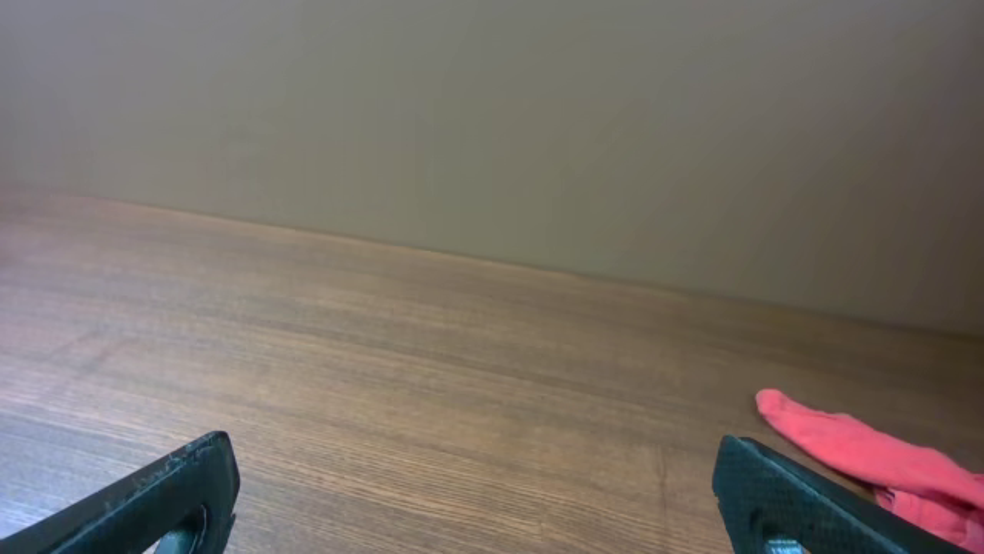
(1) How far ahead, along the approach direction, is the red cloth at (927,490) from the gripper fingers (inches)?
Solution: Depth-wise, along the approach, the red cloth at (927,490) lies in front of the fingers by 6.8 in.
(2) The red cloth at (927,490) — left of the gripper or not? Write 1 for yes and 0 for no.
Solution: 0
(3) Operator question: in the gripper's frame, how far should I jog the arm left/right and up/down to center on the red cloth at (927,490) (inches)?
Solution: The in-plane displacement from the gripper axis to the red cloth at (927,490) amounts to 11.5 in right and 7.7 in down.
